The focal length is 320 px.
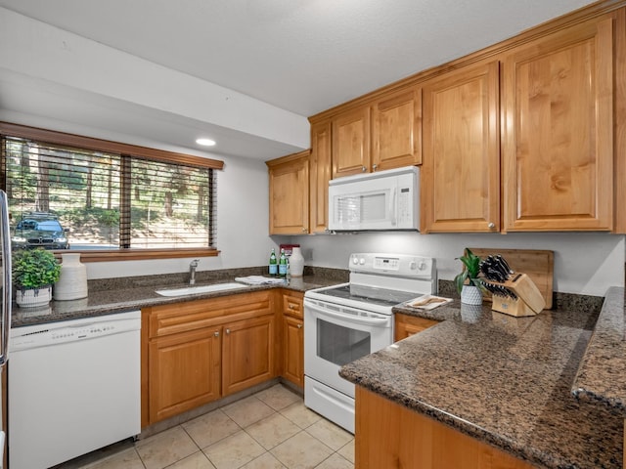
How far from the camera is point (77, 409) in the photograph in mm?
1768

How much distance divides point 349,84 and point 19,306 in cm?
248

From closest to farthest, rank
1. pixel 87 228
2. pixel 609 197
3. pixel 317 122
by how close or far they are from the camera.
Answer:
pixel 609 197
pixel 87 228
pixel 317 122

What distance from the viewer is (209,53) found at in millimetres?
1855

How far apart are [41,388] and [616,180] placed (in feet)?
9.83

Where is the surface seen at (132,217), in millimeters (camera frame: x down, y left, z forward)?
(-138, 1454, 2566)

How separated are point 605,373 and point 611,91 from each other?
147 centimetres

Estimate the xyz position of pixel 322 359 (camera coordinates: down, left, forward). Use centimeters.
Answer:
(89, -7, 227)

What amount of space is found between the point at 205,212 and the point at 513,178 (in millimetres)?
2475

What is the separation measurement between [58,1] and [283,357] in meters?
2.63

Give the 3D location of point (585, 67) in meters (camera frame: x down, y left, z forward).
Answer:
(-0.80, -1.30, 1.52)

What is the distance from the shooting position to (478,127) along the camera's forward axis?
6.10 ft

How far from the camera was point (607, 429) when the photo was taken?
70 cm

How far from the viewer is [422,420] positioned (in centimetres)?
86

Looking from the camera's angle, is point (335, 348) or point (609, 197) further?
point (335, 348)

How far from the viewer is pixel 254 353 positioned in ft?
8.53

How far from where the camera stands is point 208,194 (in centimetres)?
305

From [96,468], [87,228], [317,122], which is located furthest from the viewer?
[317,122]

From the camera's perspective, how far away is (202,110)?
2158 millimetres

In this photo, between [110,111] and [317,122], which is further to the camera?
[317,122]

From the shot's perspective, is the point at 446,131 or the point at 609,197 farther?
the point at 446,131

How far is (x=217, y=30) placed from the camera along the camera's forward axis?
165cm

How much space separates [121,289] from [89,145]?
3.57 ft
